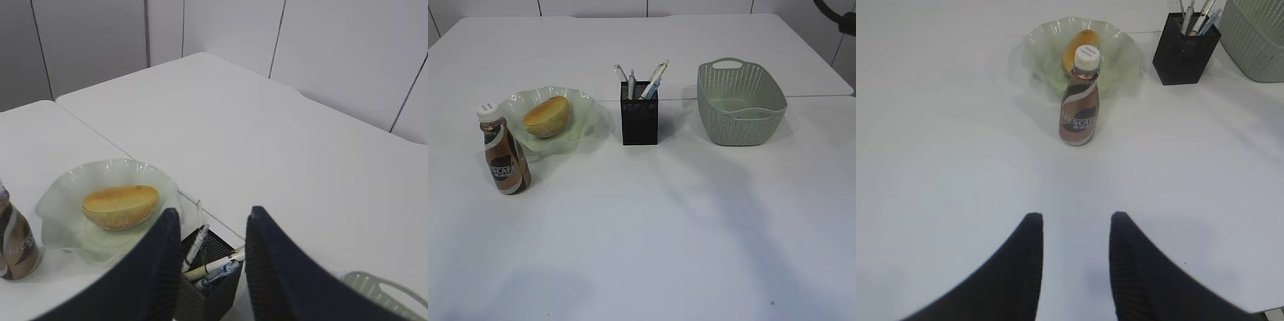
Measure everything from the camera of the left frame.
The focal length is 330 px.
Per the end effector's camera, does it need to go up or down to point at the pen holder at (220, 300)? down
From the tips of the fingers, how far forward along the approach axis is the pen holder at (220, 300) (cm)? approximately 19.3 centimetres
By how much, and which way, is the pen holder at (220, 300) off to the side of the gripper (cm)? right: 1.3 centimetres
